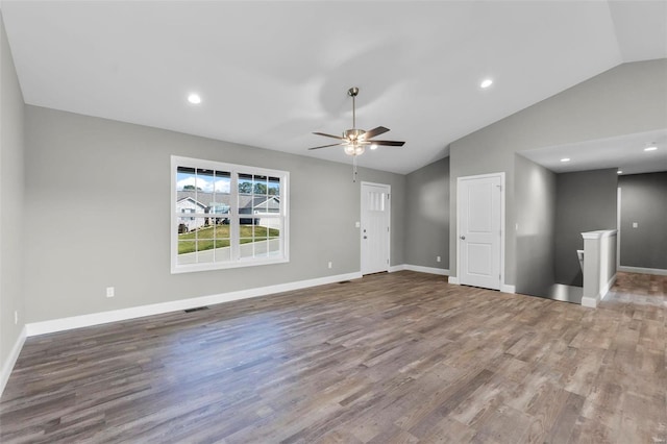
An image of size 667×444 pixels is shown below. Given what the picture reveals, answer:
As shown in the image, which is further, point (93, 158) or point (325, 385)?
point (93, 158)

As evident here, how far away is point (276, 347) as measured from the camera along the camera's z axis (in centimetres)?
307

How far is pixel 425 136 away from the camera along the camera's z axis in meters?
5.75

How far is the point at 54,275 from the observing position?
3.52m

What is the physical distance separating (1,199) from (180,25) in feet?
6.79

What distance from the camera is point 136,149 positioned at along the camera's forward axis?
4043 mm

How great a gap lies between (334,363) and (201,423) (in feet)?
3.91

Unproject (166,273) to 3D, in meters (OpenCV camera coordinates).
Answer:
(-2.43, 0.75, 4.27)

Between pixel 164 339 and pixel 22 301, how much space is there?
159 cm

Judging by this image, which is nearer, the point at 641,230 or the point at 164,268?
the point at 164,268

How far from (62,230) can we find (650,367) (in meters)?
6.37

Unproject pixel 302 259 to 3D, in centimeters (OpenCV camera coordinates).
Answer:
(-61, 74, 586)

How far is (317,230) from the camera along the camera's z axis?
611 cm

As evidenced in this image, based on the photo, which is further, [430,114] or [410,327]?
[430,114]

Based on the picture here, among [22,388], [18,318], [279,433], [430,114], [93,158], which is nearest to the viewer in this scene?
[279,433]

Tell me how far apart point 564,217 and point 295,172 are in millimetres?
7191

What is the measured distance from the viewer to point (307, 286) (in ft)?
19.5

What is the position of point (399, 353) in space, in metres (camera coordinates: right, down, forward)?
(0.66, 1.32, 2.93)

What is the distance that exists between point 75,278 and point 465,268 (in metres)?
6.38

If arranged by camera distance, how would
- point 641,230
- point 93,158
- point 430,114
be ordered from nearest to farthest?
1. point 93,158
2. point 430,114
3. point 641,230

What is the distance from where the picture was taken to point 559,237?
786 cm

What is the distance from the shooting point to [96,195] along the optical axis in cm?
378

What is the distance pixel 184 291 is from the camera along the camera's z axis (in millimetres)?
4430
